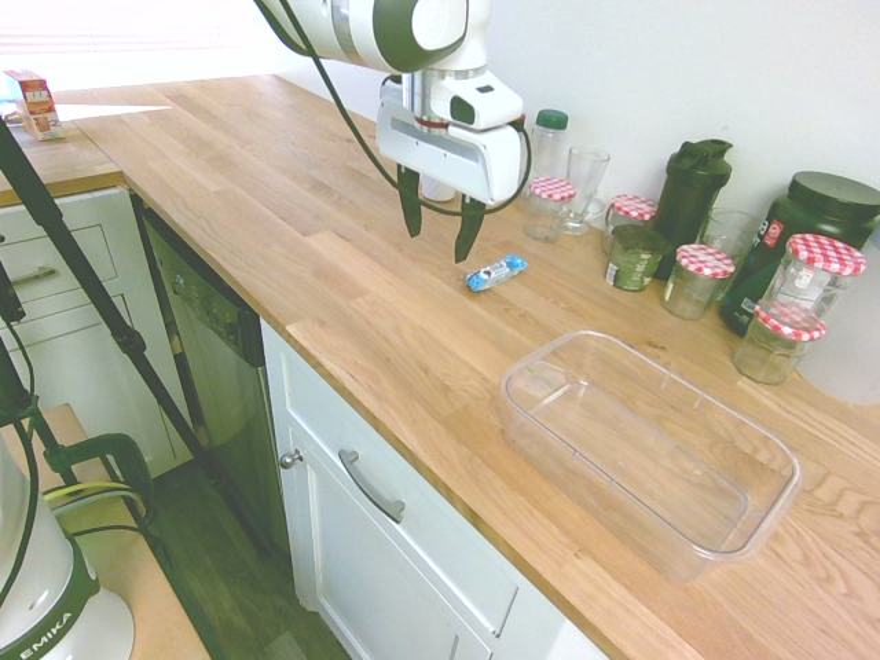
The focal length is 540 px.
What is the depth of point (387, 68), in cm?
45.5
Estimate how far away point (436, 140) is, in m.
0.582
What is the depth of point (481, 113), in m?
0.503
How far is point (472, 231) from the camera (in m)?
0.626
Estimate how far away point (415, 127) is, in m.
0.597
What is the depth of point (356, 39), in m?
0.437
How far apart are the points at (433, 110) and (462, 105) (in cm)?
3.5
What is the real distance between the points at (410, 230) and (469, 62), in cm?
22.8
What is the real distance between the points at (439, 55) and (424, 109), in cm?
8.3
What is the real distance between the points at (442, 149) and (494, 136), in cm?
7.5
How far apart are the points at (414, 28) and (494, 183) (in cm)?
16.5
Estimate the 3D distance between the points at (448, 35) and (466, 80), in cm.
7.2
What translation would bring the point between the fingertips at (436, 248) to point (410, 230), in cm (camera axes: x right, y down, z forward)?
-3.4, -2.4, 0.9
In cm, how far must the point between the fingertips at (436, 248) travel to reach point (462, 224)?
7.7
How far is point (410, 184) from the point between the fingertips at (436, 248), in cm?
8.4
